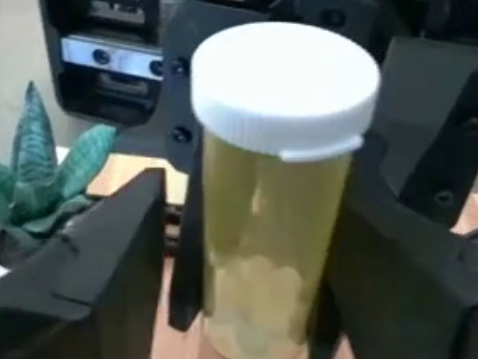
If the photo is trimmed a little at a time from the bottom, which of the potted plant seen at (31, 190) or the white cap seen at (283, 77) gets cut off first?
the potted plant

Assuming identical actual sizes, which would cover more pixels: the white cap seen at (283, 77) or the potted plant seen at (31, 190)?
the white cap

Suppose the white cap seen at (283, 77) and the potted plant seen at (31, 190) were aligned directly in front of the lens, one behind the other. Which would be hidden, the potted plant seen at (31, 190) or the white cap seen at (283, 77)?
the potted plant

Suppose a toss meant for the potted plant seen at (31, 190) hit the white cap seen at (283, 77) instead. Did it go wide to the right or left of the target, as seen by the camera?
right

